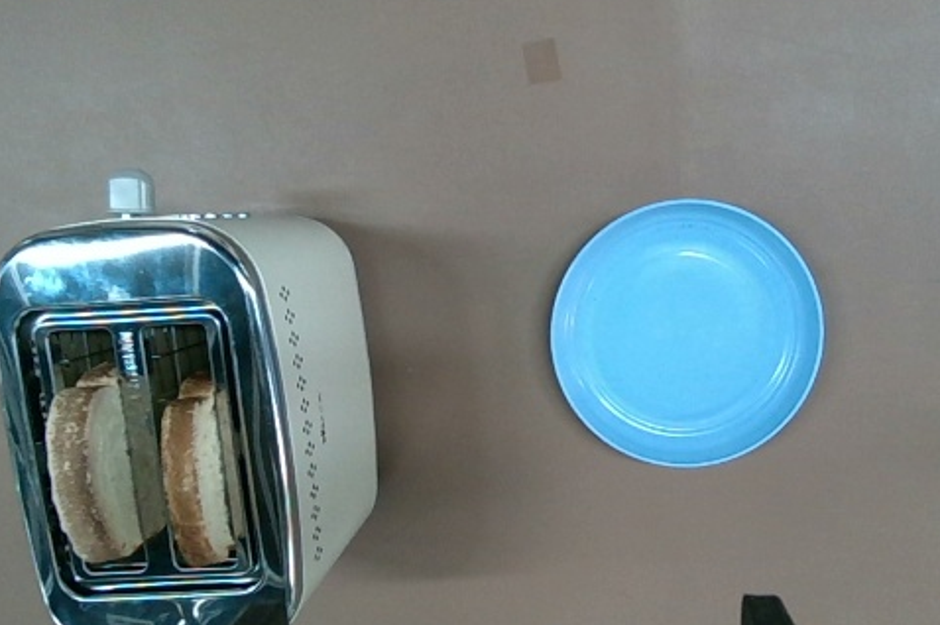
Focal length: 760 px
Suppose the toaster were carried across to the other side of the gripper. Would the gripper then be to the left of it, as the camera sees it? yes
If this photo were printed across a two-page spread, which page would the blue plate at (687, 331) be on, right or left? right
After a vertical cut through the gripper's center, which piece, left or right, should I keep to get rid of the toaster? right
